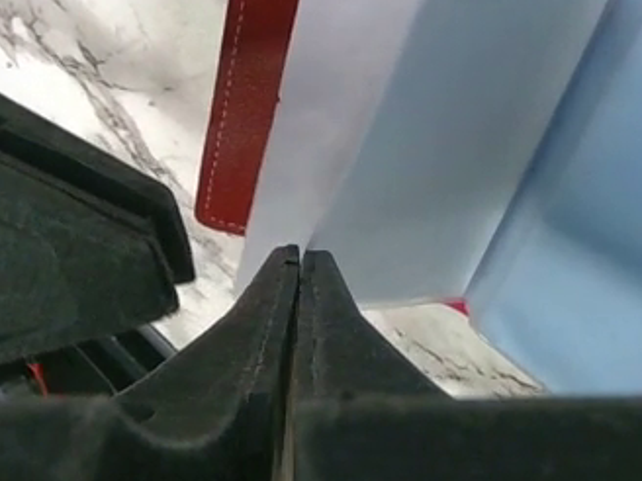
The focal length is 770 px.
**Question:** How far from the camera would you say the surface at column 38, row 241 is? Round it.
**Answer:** Looks like 10 cm.

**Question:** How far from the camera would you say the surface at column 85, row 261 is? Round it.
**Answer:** Looks like 10 cm.

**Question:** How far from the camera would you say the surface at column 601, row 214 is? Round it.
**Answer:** Looks like 16 cm.

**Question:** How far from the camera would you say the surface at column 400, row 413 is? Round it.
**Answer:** Looks like 3 cm.

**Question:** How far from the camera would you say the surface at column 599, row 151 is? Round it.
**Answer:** Looks like 16 cm.

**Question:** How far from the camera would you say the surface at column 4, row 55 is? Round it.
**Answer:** Looks like 34 cm.

